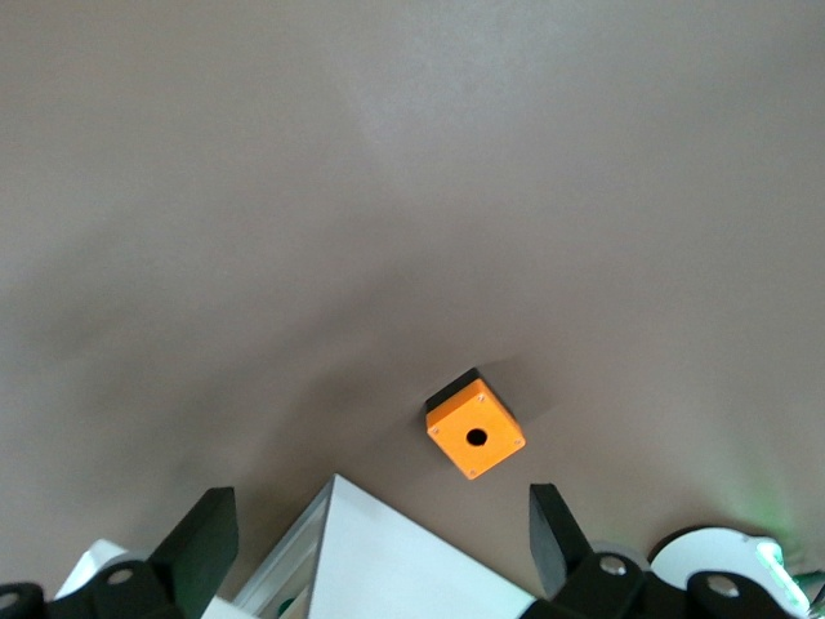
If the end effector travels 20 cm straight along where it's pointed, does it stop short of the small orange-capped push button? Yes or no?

yes

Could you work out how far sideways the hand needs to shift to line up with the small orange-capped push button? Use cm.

7.5 cm to the right

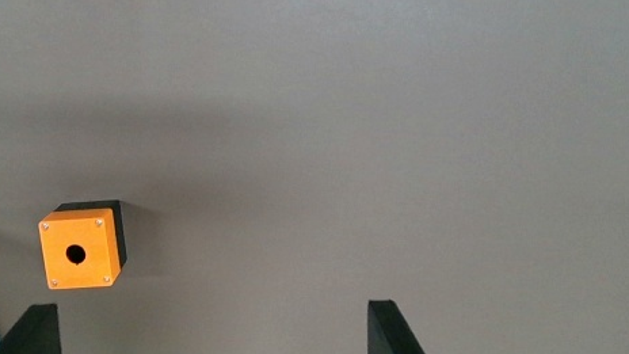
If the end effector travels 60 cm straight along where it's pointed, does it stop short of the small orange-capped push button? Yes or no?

no

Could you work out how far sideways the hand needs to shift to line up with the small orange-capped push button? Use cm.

16.3 cm to the left

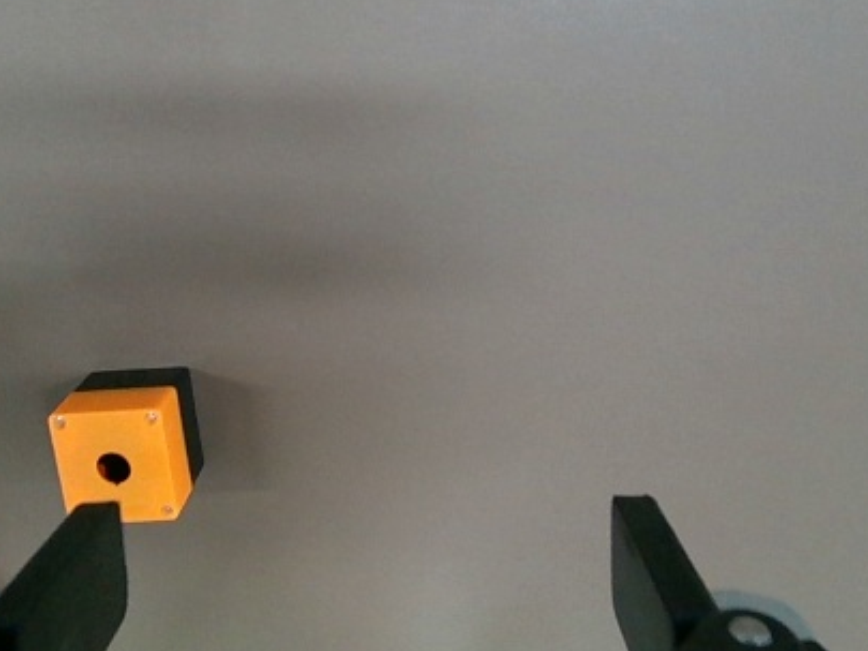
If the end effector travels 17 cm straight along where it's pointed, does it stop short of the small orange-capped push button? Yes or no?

yes

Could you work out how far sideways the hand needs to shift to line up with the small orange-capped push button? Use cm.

16.8 cm to the left

